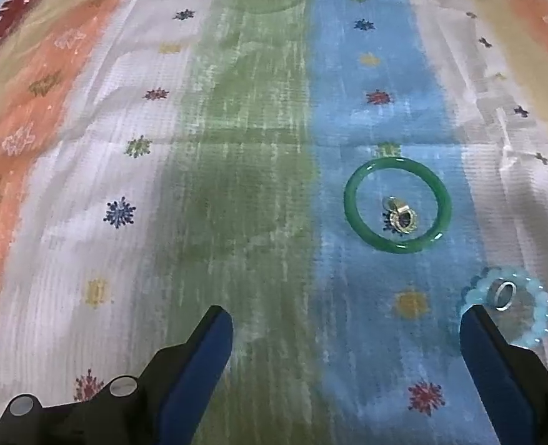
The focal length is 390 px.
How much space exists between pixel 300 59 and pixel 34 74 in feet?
0.921

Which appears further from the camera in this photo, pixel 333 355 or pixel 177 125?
pixel 177 125

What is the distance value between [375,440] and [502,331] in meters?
0.104

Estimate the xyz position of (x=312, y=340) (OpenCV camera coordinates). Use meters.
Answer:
(0.020, 0.066, 0.207)

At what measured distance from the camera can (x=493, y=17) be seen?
38.9cm

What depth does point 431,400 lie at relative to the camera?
0.611 feet

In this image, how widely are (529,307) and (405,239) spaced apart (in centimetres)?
9.7

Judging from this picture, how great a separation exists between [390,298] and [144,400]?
17.4 centimetres

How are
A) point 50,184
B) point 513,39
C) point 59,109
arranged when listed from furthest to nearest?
point 513,39 → point 59,109 → point 50,184

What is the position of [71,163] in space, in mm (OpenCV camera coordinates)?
(-159, -44, 266)

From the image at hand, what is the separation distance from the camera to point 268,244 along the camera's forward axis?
0.785ft

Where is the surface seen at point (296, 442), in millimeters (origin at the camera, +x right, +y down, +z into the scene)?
(7, 114, 176)

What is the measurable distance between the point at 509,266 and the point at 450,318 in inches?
2.34

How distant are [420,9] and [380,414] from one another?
422 mm

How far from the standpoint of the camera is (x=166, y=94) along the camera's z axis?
0.994 feet

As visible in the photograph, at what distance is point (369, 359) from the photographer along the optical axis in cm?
20.1

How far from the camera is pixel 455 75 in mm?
319

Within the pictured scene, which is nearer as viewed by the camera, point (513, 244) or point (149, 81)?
point (513, 244)

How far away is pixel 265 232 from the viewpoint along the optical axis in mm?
243

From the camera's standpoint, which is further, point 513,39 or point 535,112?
point 513,39

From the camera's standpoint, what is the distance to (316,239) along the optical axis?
0.241 meters

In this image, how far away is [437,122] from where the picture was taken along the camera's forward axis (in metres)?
0.287

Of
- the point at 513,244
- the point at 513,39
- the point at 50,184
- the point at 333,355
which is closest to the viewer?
the point at 333,355
